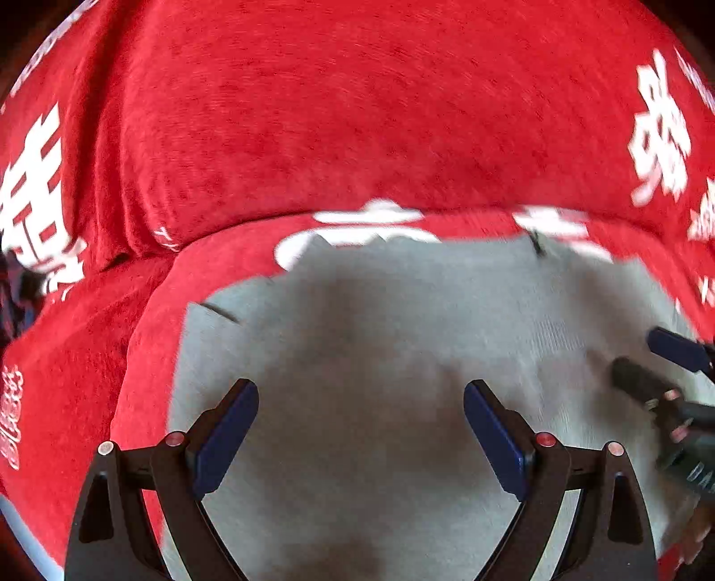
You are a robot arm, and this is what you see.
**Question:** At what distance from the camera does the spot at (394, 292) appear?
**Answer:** ~17.9 centimeters.

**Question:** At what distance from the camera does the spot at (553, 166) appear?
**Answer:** ~18.0 centimeters.

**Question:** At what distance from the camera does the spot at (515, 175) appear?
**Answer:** ~19.6 centimeters.

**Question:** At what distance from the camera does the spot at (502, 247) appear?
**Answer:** ~20.1 centimeters.

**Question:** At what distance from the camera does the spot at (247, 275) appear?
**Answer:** ~21.5 centimeters.

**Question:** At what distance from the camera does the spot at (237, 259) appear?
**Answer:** ~23.0 centimeters.

